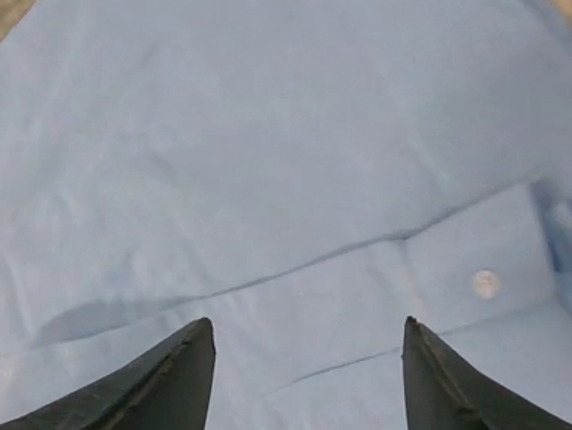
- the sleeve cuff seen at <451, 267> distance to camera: 10.1 in
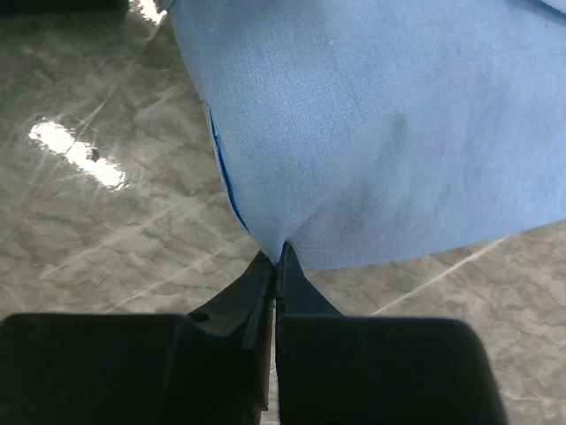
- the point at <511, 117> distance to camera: 6.5 in
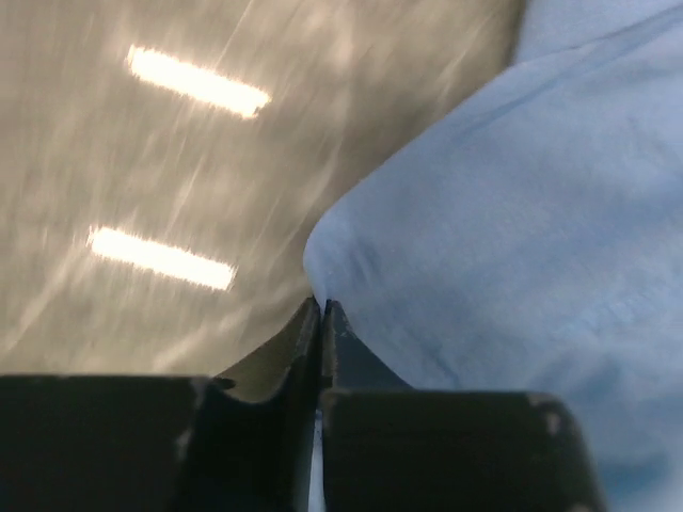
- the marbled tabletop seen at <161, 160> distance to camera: 5.3 in
